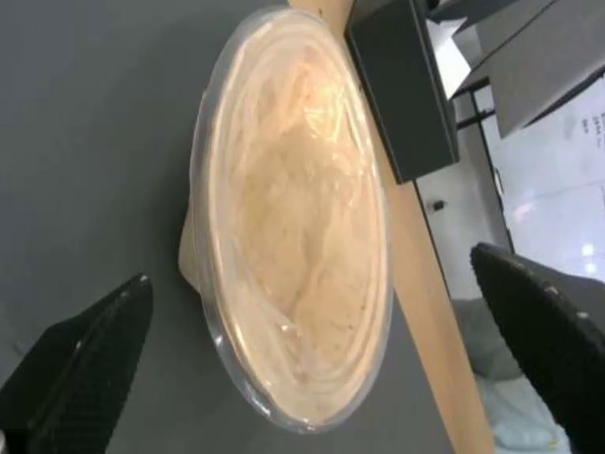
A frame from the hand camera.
Query: Tell me the distance between the camera and the point at [302, 371]. In m, please.
Result: about 0.169 m
Query: I'm trying to figure out if the point at [112, 258] or the bowl at [294, 217] is closer to the camera. Which?
Result: the point at [112, 258]
Query: Determine the distance from the bowl at [294, 217] to the point at [503, 407]. In m, please.
Result: about 1.074 m
Query: How far away does the point at [540, 52] sit from the point where this was shot (m)?
Result: about 1.439 m
Query: What's the depth to the point at [543, 325] (m)?
Result: about 0.094 m
Query: What's the camera's distance to the point at [218, 213] (m)?
Result: about 0.128 m
Query: Who's farther from the camera here, the point at [503, 407] or the point at [323, 349]?
Result: the point at [503, 407]
